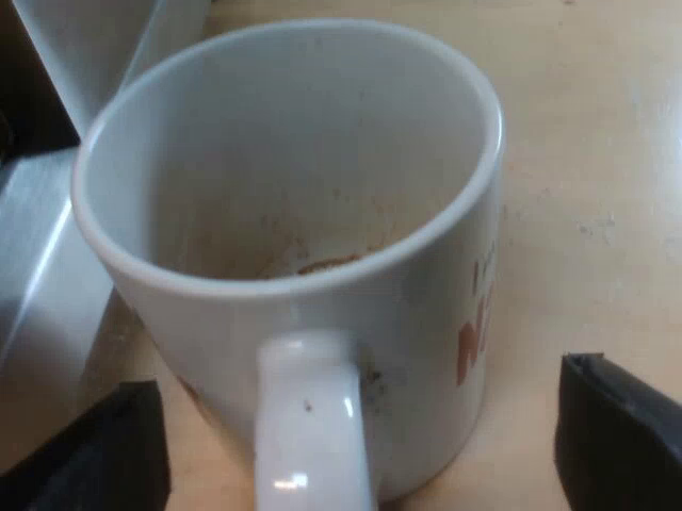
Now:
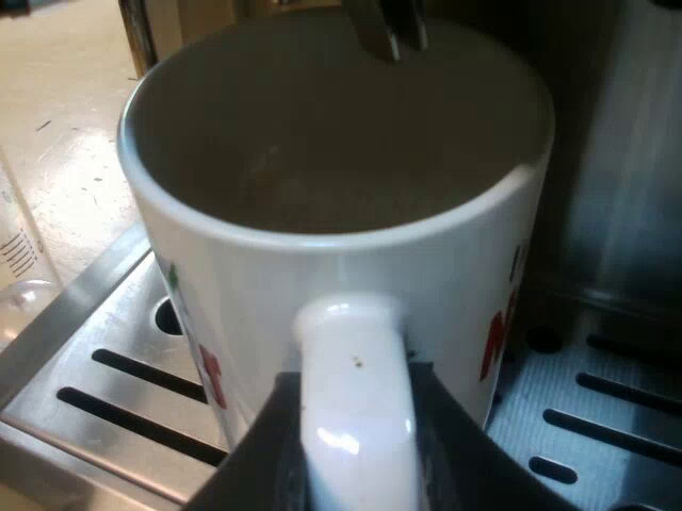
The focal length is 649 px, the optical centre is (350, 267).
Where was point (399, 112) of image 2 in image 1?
out of view
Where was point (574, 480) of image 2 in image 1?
out of view
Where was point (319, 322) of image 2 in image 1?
moved
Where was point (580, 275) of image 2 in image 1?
out of view
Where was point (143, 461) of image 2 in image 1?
out of view
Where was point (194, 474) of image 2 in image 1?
out of view
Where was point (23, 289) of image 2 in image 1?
out of view
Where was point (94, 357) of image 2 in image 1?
out of view
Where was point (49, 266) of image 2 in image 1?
out of view
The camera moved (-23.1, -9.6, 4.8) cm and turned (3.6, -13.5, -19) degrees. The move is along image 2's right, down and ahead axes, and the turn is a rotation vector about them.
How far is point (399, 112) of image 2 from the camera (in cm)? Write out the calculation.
In image 1: out of view, so can't triangulate
Depth by eye ≈ 16.3 cm
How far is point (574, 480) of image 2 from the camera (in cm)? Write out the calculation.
In image 1: out of view, so can't triangulate
Depth by eye ≈ 17.1 cm
